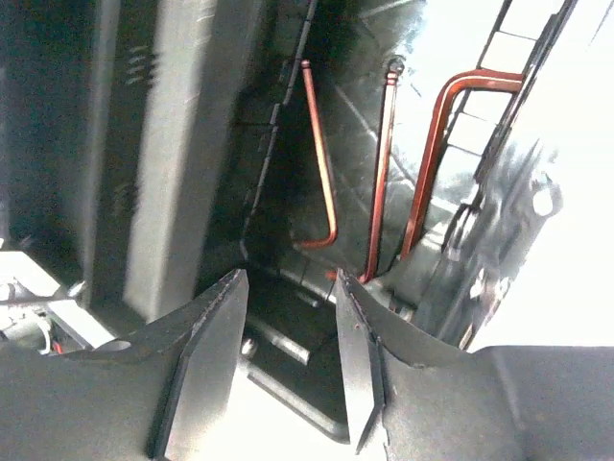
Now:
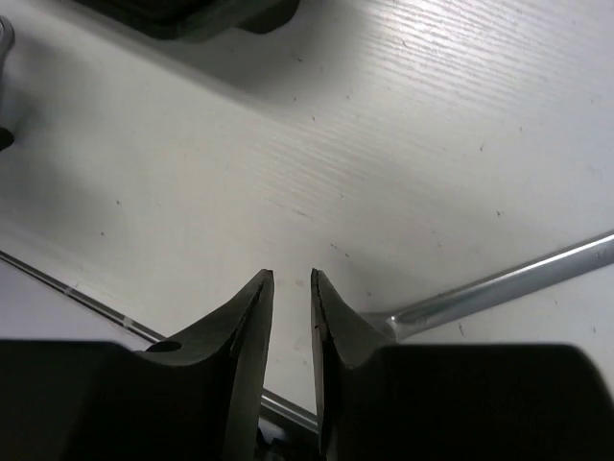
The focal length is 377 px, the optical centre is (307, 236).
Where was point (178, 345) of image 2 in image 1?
on the gripper
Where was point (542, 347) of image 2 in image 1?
on the gripper
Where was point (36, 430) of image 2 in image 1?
on the gripper
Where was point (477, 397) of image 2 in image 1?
on the gripper
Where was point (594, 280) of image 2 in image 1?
out of view
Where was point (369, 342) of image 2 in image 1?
on the gripper
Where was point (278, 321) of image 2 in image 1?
out of view
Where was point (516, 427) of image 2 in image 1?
on the gripper
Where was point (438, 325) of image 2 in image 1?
out of view
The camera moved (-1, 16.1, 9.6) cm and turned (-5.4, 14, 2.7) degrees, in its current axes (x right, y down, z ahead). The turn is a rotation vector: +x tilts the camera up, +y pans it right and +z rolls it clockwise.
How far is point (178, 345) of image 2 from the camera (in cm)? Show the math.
Match in image 1: it moves with the camera, so can't triangulate
Estimated depth ~ 7.6 cm
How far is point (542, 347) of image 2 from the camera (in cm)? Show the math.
Match in image 1: it moves with the camera, so can't triangulate
Estimated depth ~ 3.4 cm
